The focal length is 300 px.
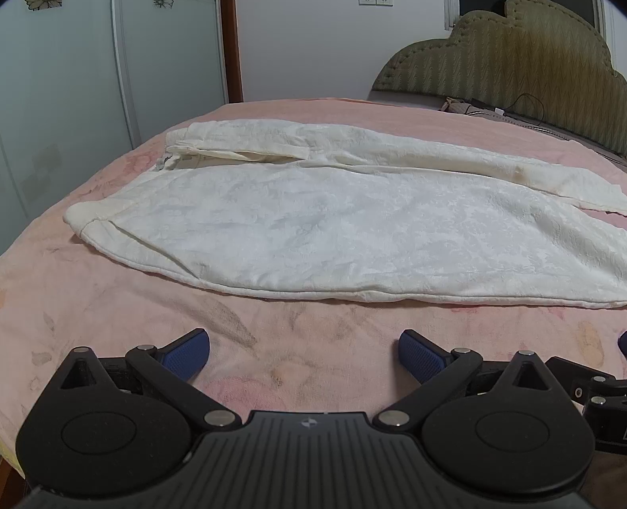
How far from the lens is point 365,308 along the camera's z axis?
178mm

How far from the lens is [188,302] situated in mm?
185

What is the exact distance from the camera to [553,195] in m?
0.292

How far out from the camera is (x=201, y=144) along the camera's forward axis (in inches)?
14.44

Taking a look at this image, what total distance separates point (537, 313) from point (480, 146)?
0.427 m

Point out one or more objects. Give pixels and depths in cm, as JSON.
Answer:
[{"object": "padded olive headboard", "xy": [511, 64], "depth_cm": 104.7}, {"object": "pink bed cover", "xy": [113, 306], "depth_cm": 17.9}]

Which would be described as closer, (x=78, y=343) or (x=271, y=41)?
(x=78, y=343)

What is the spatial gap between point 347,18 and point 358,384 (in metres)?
1.663

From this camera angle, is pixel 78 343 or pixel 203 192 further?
pixel 203 192

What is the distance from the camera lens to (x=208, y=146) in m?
0.364

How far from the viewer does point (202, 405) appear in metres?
0.066

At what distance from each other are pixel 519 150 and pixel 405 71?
1.054 m

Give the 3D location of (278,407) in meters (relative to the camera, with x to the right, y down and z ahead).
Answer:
(-0.017, 0.073, 0.128)

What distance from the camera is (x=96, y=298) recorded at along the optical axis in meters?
0.184

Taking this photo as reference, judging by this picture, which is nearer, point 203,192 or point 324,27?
point 203,192

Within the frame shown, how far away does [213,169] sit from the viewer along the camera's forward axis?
349 mm

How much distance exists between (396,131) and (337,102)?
0.286 m

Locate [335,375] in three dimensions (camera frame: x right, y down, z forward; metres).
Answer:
(0.011, 0.061, 0.142)
